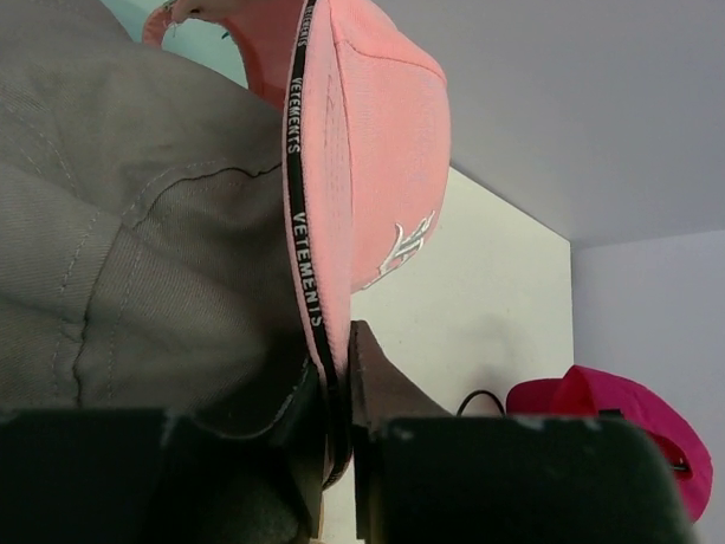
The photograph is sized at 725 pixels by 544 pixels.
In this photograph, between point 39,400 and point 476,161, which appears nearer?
point 39,400

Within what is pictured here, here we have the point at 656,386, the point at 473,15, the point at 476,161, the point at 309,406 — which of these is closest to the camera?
the point at 309,406

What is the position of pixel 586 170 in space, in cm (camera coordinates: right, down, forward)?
(29.8, -13.5, 62.0)

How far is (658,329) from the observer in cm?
84.0

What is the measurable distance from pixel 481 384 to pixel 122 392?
0.552 m

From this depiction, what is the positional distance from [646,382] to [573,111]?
58.6 centimetres

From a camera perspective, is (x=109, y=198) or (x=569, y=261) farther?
(x=569, y=261)

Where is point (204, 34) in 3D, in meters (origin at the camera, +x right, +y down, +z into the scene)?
(-0.113, -0.169, 0.328)

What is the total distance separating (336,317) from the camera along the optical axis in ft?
0.345

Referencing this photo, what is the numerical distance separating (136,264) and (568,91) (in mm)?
452

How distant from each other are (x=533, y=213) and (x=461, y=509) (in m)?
0.811

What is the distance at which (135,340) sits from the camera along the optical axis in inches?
5.60

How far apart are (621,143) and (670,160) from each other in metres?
0.083

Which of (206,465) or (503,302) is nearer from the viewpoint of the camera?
(206,465)

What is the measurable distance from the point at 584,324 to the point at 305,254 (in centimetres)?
95.7

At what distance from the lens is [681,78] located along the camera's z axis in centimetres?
42.6

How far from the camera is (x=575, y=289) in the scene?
95.6cm

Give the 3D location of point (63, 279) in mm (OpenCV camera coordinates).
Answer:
(-87, 2, 134)

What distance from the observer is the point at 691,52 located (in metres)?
0.393

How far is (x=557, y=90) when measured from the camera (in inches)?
17.99

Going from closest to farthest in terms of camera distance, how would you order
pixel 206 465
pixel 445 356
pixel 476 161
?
pixel 206 465 → pixel 445 356 → pixel 476 161

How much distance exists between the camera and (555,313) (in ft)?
2.700

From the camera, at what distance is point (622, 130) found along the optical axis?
1.696 ft
